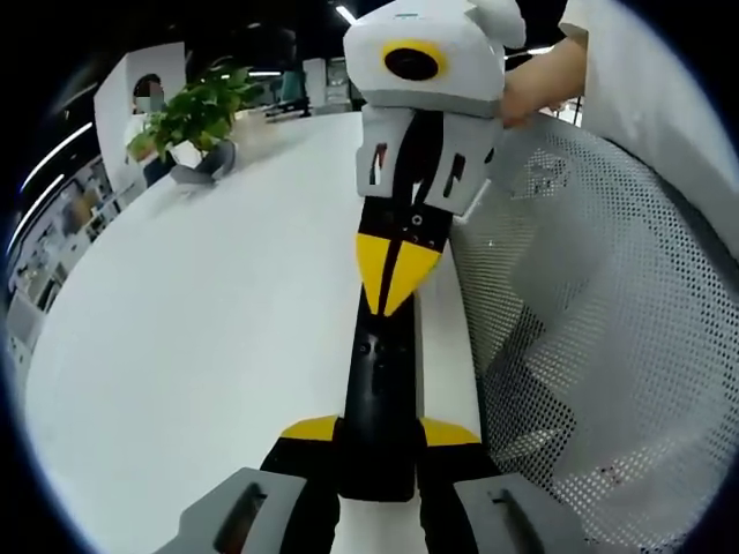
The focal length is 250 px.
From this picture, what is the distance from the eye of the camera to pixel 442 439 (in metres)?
0.082

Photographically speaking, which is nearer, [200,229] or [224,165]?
[200,229]

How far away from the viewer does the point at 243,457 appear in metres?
0.107

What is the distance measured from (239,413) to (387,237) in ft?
0.478

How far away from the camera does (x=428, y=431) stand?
0.089m

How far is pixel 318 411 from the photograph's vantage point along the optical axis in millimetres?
132

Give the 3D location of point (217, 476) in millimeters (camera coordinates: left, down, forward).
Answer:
(102, 111, 95)

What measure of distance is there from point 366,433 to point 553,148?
245mm

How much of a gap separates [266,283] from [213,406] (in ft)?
0.382

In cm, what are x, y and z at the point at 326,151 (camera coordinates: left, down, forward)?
(12.9, -33.8, 48.3)

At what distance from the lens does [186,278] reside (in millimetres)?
210

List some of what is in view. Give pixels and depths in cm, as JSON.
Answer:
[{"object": "remote control", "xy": [382, 398], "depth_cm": 12.7}, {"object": "white table", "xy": [208, 335], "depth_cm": 16.4}]

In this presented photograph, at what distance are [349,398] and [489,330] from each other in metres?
0.117

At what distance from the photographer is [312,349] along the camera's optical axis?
0.160 meters

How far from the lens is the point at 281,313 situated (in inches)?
7.08

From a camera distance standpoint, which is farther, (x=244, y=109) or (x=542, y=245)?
(x=244, y=109)

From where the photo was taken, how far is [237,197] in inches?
13.33

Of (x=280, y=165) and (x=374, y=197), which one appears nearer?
(x=374, y=197)
